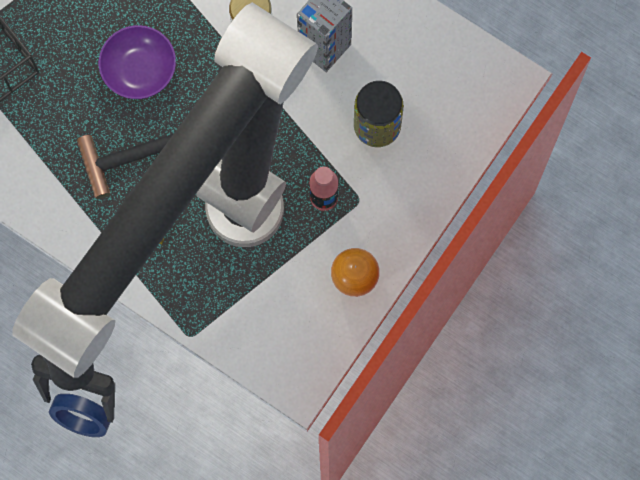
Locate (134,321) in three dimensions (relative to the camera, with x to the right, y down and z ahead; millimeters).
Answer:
(-394, 173, 3909)

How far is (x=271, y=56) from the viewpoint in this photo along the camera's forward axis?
8.497ft

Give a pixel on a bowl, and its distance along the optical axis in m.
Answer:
(137, 62), 3.251 m

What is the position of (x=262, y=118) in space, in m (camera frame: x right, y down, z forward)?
(-0.086, -0.181, 2.742)

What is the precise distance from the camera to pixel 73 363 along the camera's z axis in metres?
2.640

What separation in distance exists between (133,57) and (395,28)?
1.533 feet

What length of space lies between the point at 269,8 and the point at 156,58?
0.767 feet

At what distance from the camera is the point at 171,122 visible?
10.593 ft

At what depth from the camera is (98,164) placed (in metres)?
3.185

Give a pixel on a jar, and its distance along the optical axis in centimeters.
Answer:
(378, 114), 309.1 centimeters

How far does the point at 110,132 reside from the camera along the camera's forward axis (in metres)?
3.225

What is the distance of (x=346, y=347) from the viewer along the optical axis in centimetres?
313.6

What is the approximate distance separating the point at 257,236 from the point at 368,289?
0.212 metres

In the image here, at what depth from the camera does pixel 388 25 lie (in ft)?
10.731

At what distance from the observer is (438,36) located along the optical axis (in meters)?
3.266

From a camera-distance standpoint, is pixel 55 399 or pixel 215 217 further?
pixel 215 217

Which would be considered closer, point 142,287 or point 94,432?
point 94,432

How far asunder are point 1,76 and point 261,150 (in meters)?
0.568

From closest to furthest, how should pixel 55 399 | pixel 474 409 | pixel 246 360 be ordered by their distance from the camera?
pixel 55 399, pixel 246 360, pixel 474 409
